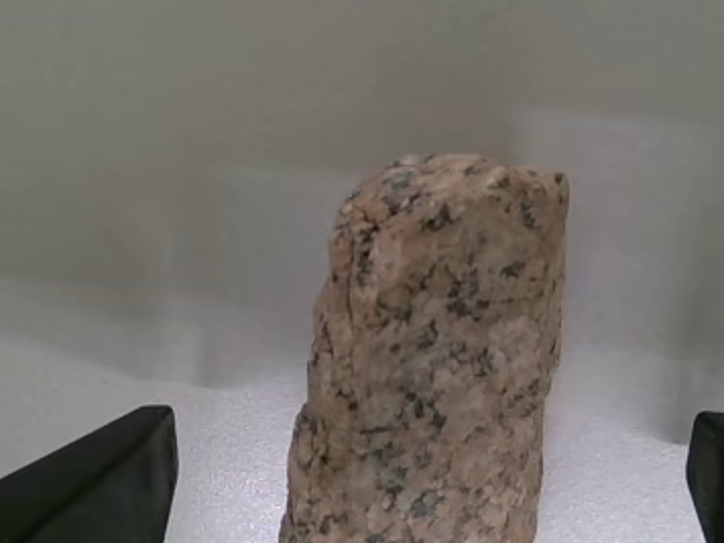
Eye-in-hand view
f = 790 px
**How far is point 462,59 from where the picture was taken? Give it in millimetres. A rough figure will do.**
about 106 mm

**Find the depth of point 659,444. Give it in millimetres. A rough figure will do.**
about 113 mm

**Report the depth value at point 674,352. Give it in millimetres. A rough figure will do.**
about 111 mm

